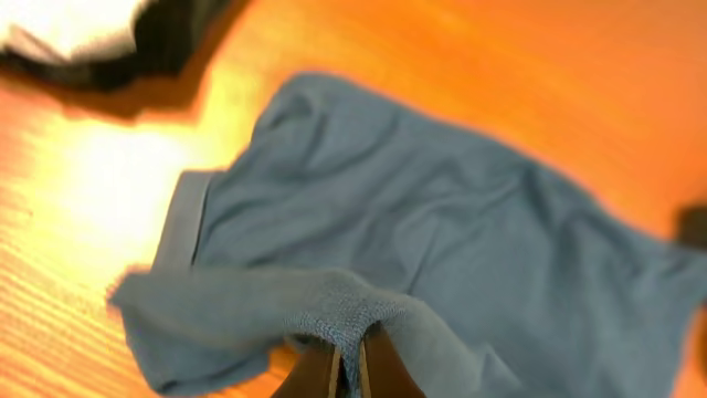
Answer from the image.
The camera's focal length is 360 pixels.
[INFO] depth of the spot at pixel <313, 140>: 390 millimeters
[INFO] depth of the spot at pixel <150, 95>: 370 millimeters
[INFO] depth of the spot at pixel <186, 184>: 351 millimeters
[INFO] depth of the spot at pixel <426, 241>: 396 millimeters
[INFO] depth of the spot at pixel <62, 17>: 283 millimeters
